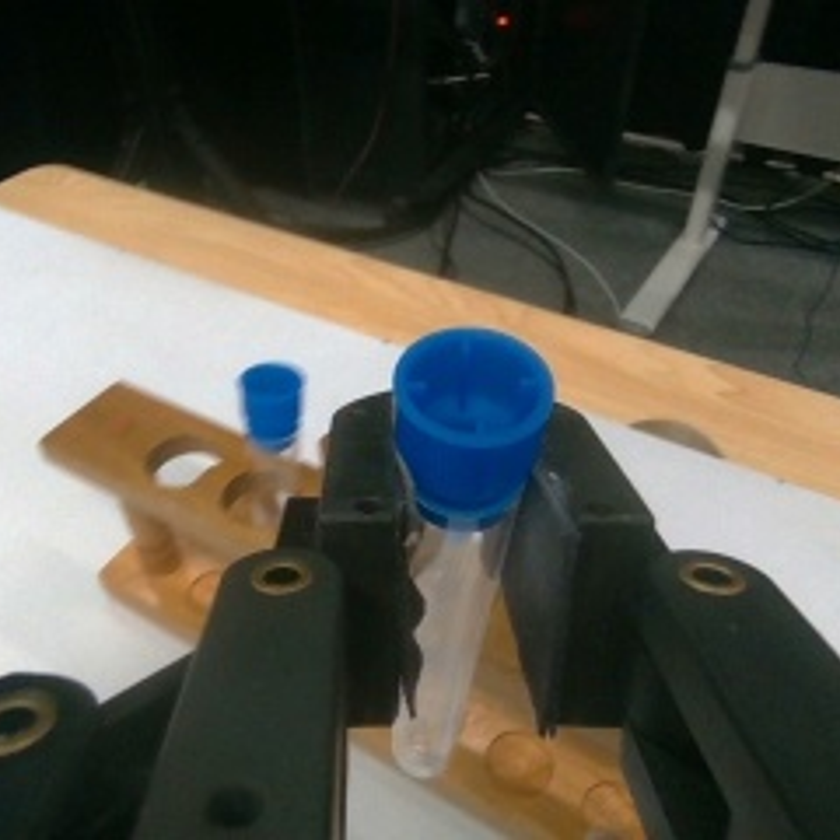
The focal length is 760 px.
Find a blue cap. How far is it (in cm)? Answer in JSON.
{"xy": [474, 379], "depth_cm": 7.0}
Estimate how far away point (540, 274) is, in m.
1.627
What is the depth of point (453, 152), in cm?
180.7
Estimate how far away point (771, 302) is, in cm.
150.8
